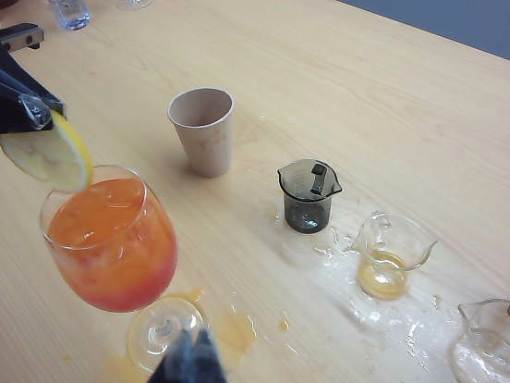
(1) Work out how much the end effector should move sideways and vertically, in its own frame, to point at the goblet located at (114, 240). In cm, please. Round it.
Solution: 6 cm left, 8 cm down
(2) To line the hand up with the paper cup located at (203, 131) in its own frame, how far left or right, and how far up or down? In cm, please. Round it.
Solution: 3 cm left, 12 cm down
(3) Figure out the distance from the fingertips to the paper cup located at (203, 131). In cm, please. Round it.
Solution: 38 cm
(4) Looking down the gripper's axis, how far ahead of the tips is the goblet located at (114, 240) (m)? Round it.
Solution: 0.12 m
